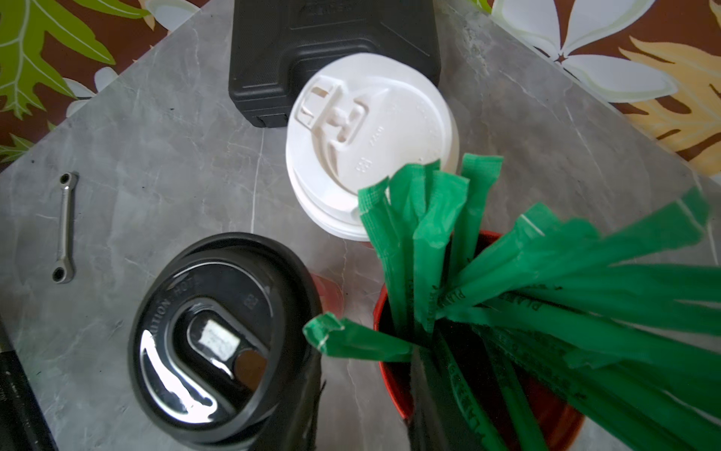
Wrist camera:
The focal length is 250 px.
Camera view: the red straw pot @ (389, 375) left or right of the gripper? right
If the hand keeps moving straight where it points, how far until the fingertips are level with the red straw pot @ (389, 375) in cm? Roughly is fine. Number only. 2
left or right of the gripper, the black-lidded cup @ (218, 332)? left
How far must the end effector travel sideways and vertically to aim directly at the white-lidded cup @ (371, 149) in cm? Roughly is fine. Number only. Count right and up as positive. (0, 6)
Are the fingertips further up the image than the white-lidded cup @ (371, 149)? no
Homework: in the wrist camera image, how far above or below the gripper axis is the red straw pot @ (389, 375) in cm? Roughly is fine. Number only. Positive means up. -3
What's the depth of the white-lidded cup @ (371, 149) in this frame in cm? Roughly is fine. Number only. 12
